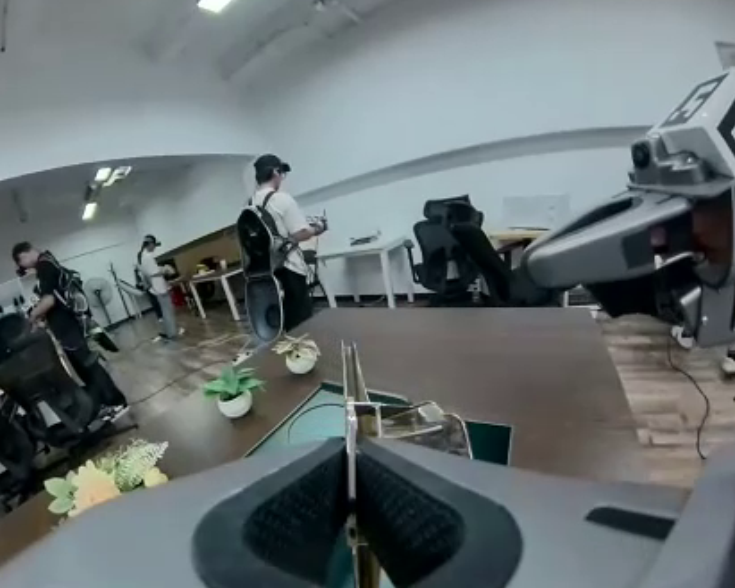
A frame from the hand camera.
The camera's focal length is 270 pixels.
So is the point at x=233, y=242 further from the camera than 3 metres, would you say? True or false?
true
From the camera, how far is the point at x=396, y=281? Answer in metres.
3.10
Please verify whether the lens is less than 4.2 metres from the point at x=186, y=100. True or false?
true
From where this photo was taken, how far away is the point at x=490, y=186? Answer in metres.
2.25
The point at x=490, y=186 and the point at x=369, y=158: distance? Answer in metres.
1.19
